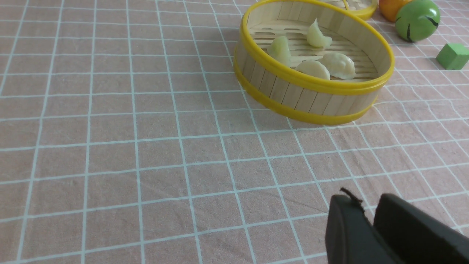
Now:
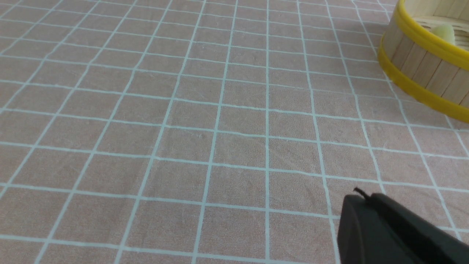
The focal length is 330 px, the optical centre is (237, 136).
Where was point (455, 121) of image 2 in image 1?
[294, 122]
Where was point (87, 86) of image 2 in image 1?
out of view
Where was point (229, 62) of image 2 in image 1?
[93, 93]
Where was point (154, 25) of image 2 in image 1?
[5, 60]
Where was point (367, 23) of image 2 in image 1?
[225, 29]
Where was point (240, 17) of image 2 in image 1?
[100, 36]
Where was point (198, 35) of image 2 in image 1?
[56, 66]
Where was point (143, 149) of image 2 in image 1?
[14, 210]
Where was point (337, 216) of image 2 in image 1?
[201, 232]
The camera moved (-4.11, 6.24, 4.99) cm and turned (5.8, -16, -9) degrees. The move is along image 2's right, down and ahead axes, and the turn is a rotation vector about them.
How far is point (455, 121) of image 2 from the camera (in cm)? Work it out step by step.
In image 1: (294, 122)
Lens distortion: small
Without the rotation = (294, 122) rotated by (-5.8, 16, 9) degrees = (395, 174)
Parallax in x = 395 - 455 = -60 px
Pixels from centre = 395 - 237 = 158 px
Depth = (focal length × move right - pixels from centre × move ahead) / parallax = (330 × (-4.11) - 158 × 4.99) / (-60) = (-1356.3 - 788.42) / (-60) = -2144.72 / (-60) = 35.7 cm
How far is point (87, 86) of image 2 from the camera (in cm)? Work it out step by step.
In image 1: out of view, so can't triangulate
Estimated depth ≈ 33.8 cm
